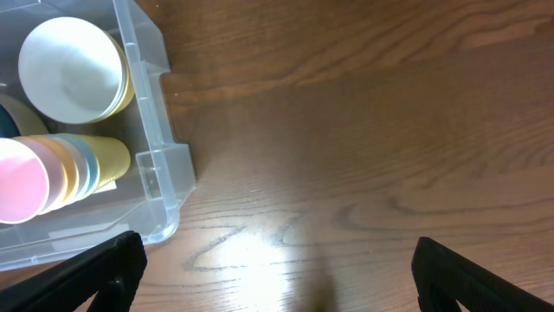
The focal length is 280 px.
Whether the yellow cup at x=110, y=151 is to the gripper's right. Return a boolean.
False
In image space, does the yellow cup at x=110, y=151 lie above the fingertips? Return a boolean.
True
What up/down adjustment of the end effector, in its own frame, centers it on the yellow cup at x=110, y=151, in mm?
Down 68 millimetres
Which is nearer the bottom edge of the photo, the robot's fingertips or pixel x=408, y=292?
Pixel x=408, y=292
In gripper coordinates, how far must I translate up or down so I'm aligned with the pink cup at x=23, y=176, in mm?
Down 46 millimetres
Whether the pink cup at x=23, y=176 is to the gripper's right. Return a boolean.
False
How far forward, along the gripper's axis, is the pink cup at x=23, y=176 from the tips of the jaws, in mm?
138 millimetres
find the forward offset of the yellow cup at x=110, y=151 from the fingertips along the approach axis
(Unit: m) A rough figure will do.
0.24 metres
